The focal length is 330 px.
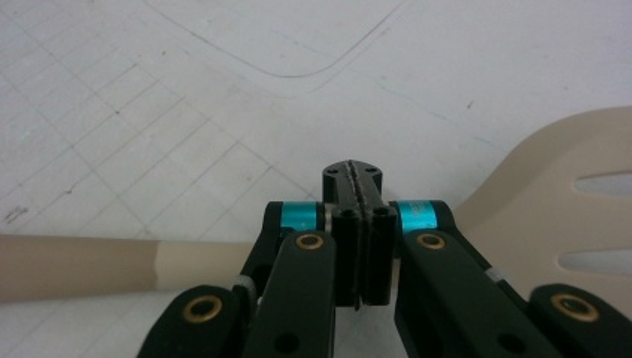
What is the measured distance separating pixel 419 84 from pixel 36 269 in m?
0.156

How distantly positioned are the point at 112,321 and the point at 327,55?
0.136m

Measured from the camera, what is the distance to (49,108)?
15.3 cm

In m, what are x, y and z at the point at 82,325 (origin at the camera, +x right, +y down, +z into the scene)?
(-0.076, 0.048, 0.105)

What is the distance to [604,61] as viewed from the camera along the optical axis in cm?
13.7

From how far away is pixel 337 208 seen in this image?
0.078 metres

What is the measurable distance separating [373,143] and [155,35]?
0.436 ft

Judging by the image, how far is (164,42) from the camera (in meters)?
0.168

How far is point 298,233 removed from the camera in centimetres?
7.2

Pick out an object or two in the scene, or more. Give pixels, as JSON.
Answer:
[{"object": "spatula", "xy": [522, 185]}]

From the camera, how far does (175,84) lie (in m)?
0.153

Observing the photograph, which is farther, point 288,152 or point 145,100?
point 145,100

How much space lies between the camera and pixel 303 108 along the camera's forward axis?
5.48 inches

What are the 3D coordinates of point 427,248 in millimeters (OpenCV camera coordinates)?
(22, 14, 65)

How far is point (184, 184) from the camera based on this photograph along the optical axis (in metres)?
0.126

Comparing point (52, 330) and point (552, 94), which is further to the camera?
point (552, 94)

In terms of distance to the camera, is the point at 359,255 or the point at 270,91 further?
the point at 270,91

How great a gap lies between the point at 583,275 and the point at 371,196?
0.058 meters
